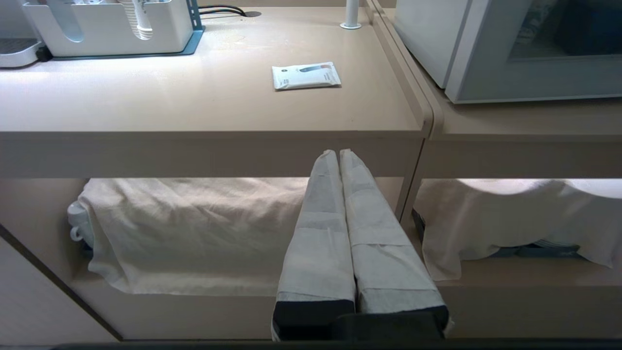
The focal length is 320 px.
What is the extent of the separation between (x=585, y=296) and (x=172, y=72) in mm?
1206

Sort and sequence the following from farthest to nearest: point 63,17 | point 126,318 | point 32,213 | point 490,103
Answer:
point 126,318
point 32,213
point 63,17
point 490,103

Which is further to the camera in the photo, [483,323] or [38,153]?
[483,323]

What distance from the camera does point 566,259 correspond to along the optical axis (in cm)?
88.3

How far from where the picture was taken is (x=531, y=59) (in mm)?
486

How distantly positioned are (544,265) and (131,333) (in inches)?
50.77

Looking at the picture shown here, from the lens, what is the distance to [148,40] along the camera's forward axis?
68.7cm

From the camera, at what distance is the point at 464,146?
50.7cm

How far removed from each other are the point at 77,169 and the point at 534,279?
43.19 inches

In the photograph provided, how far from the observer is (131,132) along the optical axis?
0.489 m

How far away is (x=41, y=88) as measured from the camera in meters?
0.596

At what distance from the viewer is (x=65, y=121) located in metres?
0.509

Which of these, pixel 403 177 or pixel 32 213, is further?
pixel 32 213

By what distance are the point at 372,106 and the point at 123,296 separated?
834 mm

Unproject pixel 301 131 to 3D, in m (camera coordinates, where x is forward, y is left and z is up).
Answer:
(0.488, 0.013, 0.072)

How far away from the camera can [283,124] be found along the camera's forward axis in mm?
500

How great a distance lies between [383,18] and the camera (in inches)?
32.02

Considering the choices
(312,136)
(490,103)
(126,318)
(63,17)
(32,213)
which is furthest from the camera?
(126,318)

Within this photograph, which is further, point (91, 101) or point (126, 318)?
point (126, 318)

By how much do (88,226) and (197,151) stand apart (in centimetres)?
52.1

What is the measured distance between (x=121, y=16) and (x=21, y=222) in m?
0.508

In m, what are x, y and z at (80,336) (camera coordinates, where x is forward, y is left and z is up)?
(1.019, 0.739, -0.515)

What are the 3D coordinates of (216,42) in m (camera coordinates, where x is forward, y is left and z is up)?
(0.773, 0.226, 0.332)
